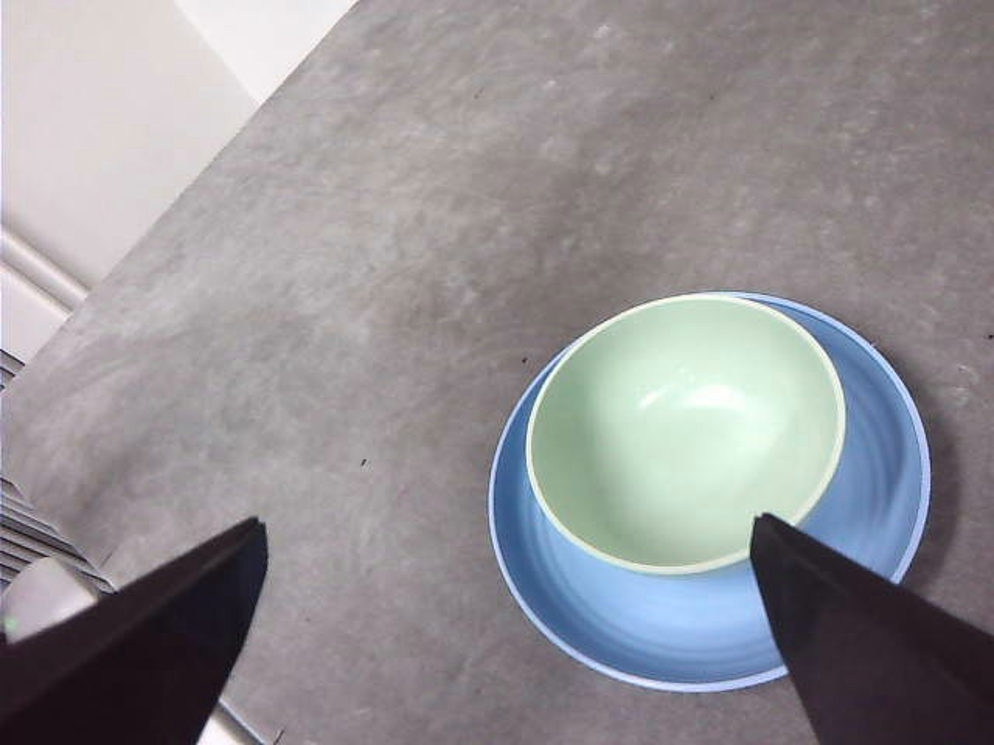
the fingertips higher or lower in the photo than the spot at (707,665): higher
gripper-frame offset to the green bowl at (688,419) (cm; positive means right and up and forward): 9.4, -8.5, 22.9
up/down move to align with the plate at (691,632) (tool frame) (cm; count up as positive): -14.6
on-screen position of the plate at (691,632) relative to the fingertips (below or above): below
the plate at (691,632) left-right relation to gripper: right
